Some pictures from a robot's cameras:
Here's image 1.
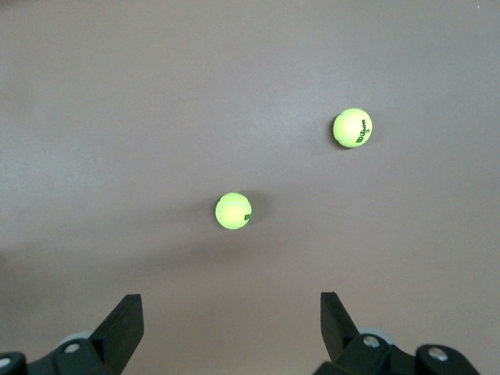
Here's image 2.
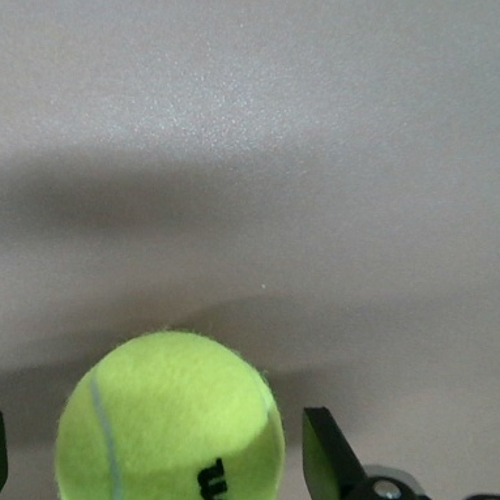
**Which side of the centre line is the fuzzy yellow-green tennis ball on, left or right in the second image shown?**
Left

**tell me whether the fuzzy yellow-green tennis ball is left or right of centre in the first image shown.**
Right

